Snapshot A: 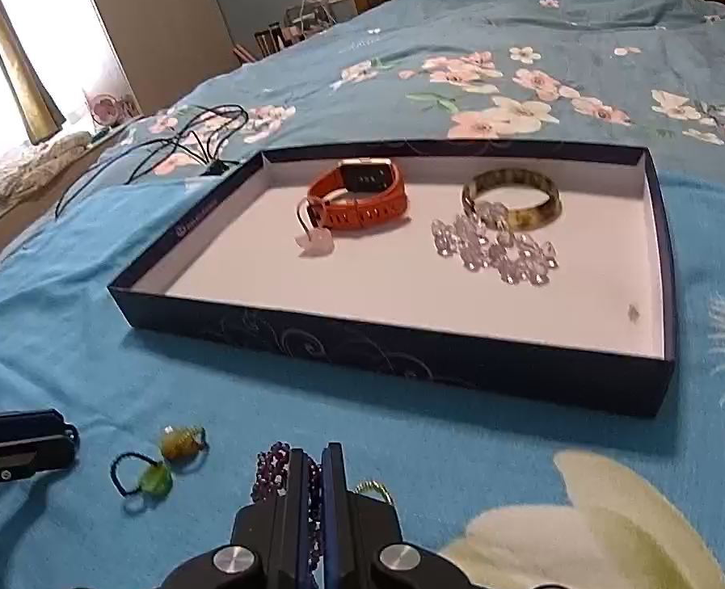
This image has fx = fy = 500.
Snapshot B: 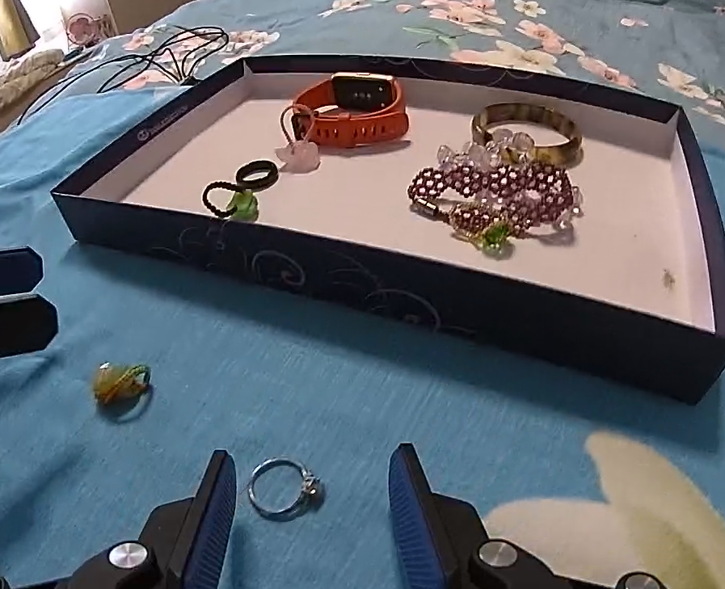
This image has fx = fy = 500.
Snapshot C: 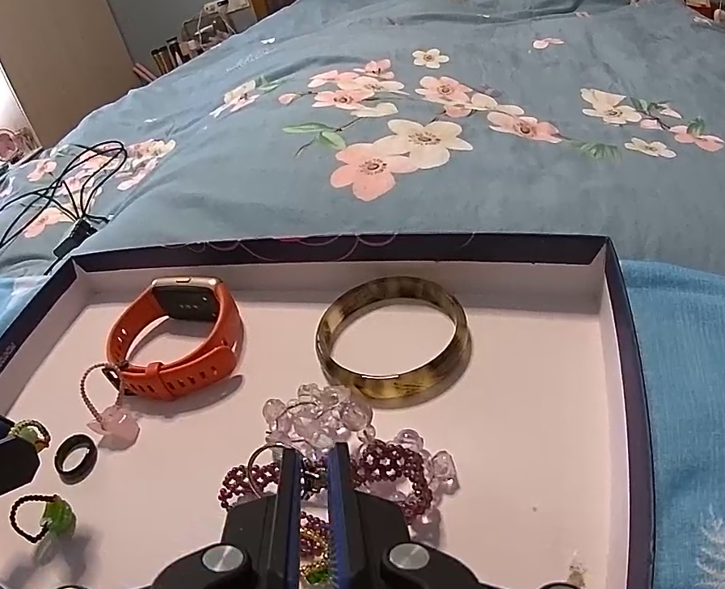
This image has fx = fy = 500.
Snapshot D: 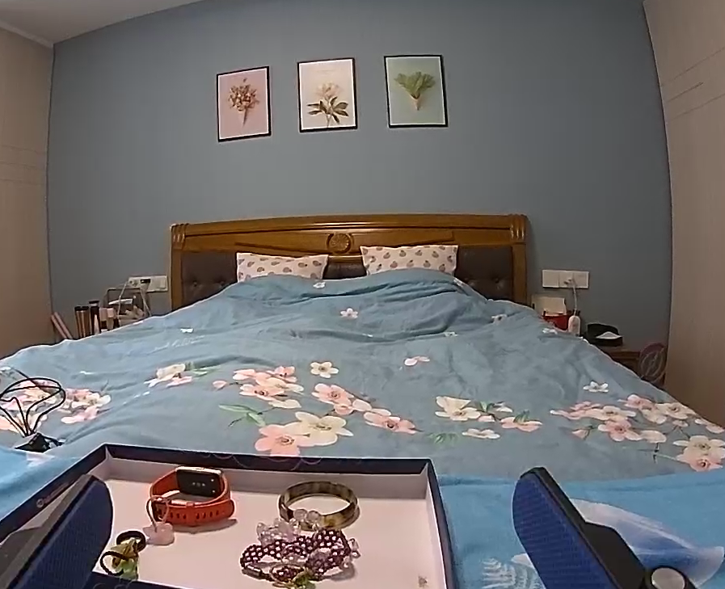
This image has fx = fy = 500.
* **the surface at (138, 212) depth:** 2.584 m
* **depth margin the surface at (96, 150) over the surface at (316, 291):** 0.476 m
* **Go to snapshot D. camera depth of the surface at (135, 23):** 2.486 m
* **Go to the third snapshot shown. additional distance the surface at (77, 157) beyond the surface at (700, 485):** 0.795 m
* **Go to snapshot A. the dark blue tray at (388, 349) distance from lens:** 0.202 m
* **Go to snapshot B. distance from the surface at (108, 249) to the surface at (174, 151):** 0.096 m
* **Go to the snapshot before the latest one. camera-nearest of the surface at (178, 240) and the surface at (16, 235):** The surface at (178, 240)
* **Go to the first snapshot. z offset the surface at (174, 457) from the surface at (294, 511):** 0.107 m
